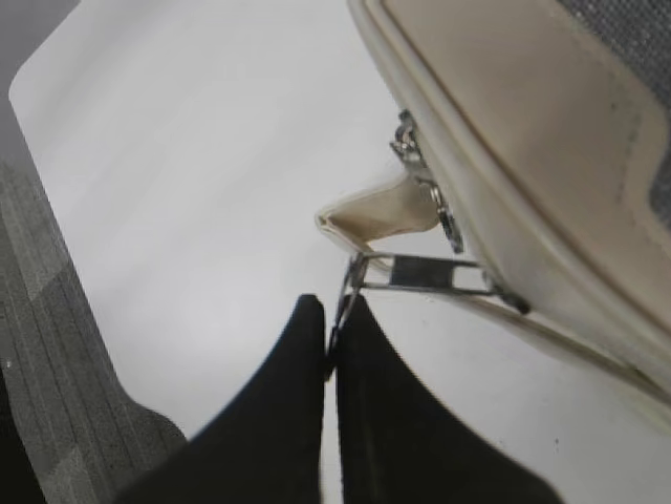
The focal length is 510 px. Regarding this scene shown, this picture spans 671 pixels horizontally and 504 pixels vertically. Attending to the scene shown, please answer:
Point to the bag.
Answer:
(523,126)

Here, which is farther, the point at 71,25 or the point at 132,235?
the point at 71,25

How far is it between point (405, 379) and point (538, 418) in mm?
165

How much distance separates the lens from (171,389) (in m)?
0.31

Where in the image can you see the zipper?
(413, 160)

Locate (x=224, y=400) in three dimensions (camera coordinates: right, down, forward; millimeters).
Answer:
(-64, 95, 293)

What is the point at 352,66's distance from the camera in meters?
0.32

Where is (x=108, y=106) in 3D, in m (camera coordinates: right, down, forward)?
(-0.187, -0.103, 0.423)

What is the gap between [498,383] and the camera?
23.1 centimetres

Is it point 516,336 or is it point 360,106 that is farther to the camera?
point 360,106

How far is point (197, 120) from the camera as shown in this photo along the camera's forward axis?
0.37 m

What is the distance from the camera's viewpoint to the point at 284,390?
3.18 inches

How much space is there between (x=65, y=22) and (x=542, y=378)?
0.51 m

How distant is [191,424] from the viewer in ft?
0.98

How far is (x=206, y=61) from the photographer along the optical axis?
15.09 inches

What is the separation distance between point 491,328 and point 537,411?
3.9cm

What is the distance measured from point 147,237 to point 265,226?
0.10m

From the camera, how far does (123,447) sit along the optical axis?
3.153 ft

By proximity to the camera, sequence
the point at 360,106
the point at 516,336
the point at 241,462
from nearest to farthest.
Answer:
the point at 241,462 < the point at 516,336 < the point at 360,106
